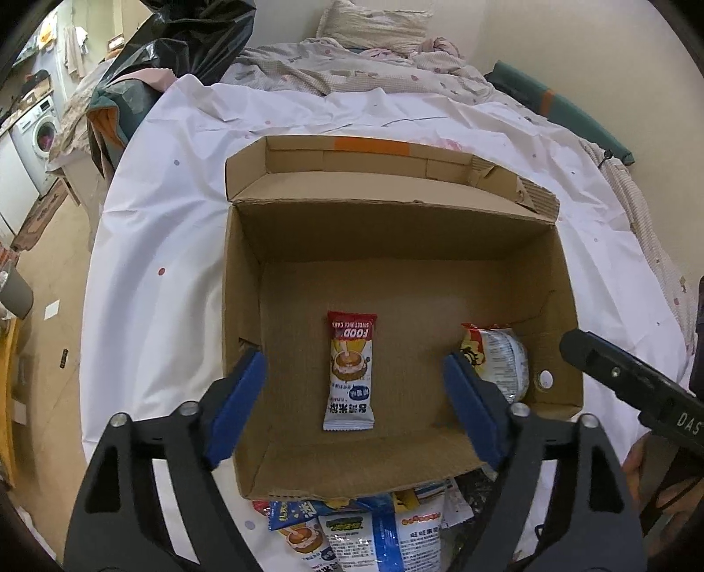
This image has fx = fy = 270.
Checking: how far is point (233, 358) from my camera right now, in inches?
5.5in
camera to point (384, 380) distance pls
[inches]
9.2in
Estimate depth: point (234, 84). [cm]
55.6cm
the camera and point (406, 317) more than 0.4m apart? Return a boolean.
false
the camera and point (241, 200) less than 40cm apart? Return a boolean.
true
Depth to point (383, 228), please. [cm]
20.5cm
